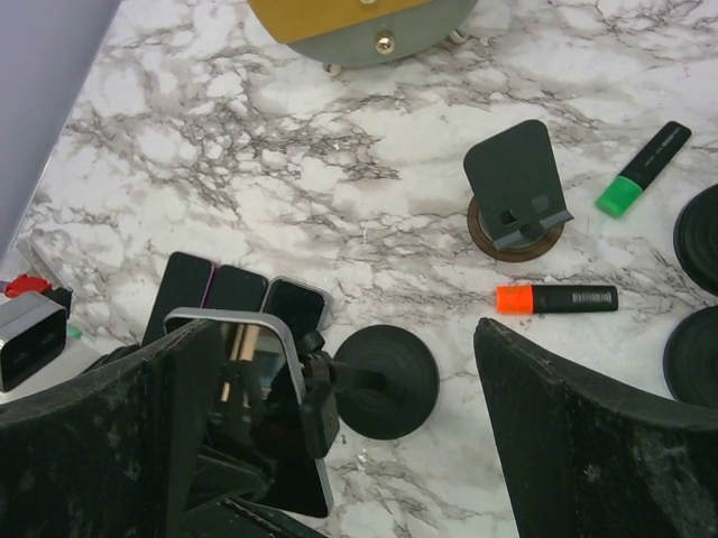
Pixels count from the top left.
> With respect to the gripper, is the green marker at [654, 157] located on the left or on the right? Reply in plain English.
My answer: right.
> What's the spacing between the jaw tips and the phone at [297, 303], in metres? Reply in plain English.
0.340 m away.
> What lateral offset separates the small stand at [517, 218] from the gripper's fingertips, in metres? Reply in plain English.
0.142 m right.
> The brown disc within 0.71 m of the fingers' ends? (yes/no)
yes
> Please tell me the depth of the small stand at [517, 218] as seen from the camera. I need it in metres. Reply in plain English.
Close to 0.381 m.
> Would the hand remain short of the green marker at [654, 157] following a 0.2 m forward move along its axis? (yes/no)
yes
